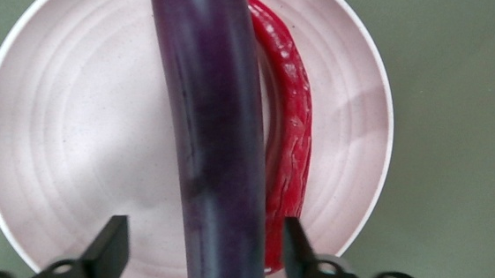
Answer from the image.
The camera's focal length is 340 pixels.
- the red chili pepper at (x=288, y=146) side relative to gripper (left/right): right
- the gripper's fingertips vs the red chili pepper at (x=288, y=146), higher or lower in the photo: lower
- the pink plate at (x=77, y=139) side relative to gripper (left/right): left
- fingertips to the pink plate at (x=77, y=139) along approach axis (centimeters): 1
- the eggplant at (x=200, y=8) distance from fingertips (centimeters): 10
